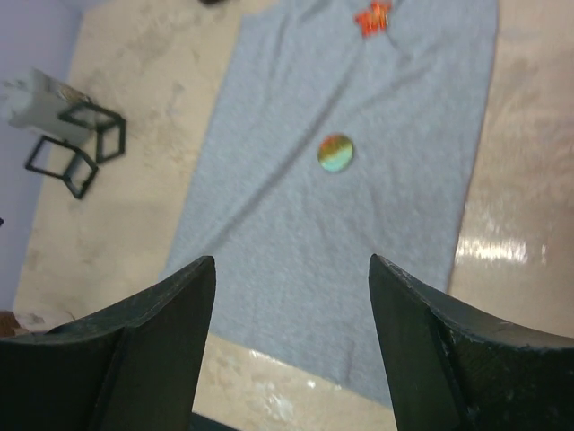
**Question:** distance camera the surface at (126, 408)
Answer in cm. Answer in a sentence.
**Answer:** Along the camera's viewing axis, the surface at (126, 408) is 7.2 centimetres out.

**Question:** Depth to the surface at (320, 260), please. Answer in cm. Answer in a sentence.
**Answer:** The surface at (320, 260) is at a depth of 39.3 centimetres.

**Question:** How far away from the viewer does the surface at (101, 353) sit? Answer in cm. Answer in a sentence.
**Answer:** The distance between the lens and the surface at (101, 353) is 6.2 centimetres.

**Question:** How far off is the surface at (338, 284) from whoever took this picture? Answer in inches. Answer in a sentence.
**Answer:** The surface at (338, 284) appears at a camera distance of 14.9 inches.

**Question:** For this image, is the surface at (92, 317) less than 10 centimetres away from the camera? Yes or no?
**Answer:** Yes

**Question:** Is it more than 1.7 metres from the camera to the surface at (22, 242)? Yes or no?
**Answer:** No

